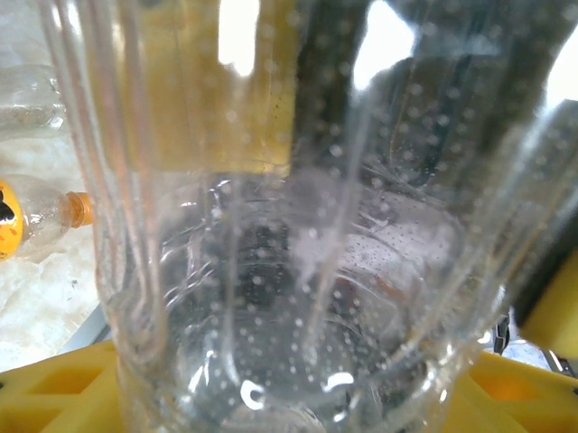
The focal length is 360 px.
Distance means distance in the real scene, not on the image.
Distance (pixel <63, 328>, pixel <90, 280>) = 5.2 centimeters
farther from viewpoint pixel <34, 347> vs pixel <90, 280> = Pixel <90, 280>
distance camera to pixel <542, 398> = 6.2 centimeters
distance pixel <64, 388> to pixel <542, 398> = 8.9 centimeters
